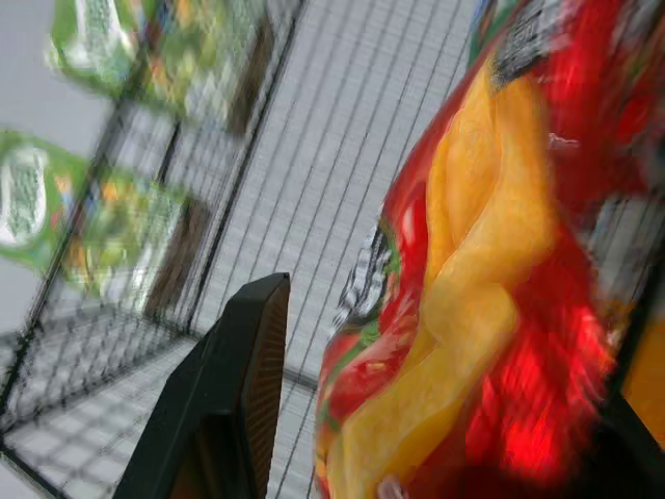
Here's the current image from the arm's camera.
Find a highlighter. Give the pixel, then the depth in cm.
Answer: I'd need a view that shows the highlighter, and this one doesn't.
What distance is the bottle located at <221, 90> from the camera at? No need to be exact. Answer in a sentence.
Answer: There isn't a bottle in this view.
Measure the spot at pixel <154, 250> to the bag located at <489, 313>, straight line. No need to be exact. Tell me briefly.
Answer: About 20 centimeters apart.
